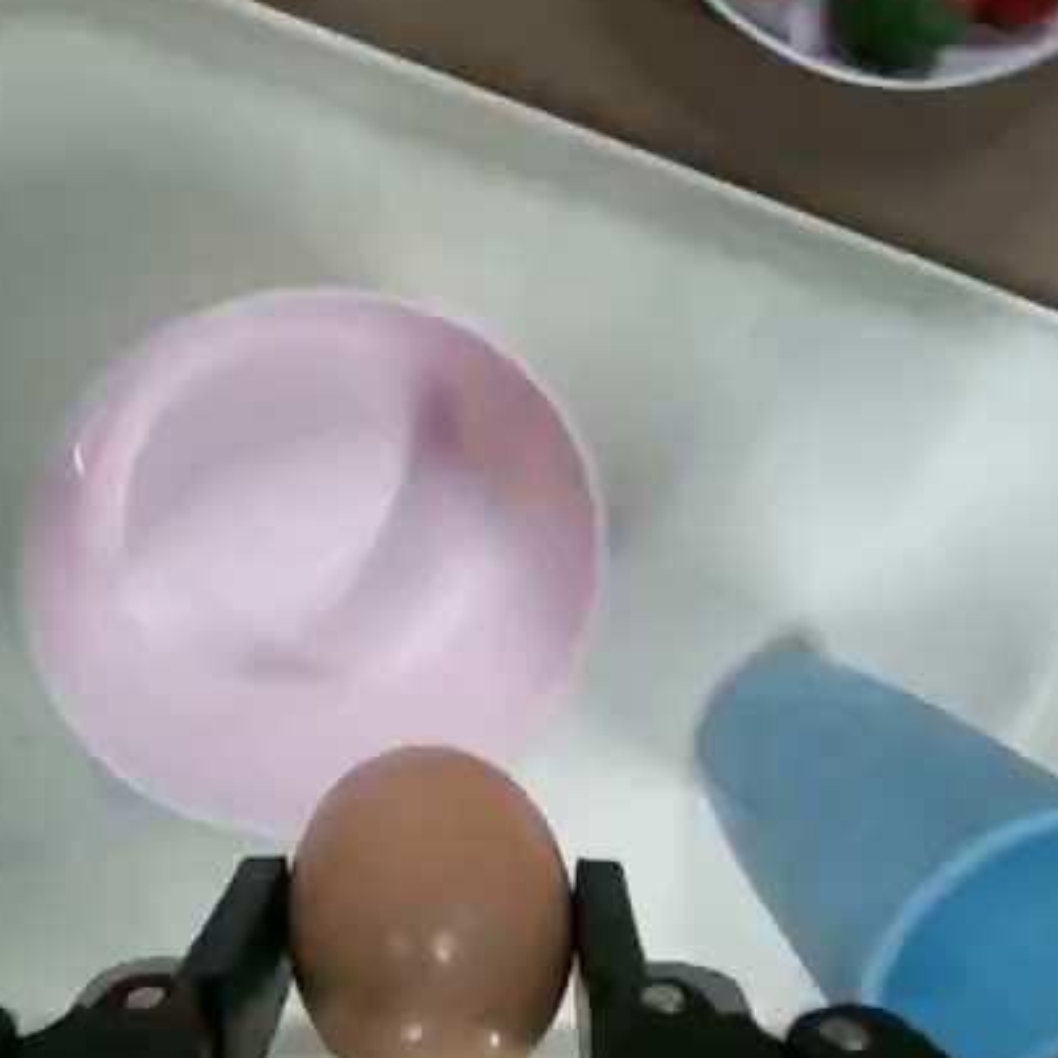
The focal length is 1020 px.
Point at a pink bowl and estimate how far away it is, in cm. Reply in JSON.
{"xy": [307, 582], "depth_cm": 23.6}
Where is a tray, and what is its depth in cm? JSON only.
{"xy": [878, 441], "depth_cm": 29.2}
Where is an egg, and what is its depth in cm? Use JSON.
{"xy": [428, 917], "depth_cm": 13.1}
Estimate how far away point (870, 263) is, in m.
0.27
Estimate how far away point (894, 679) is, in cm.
32.9
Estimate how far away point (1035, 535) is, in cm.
32.4
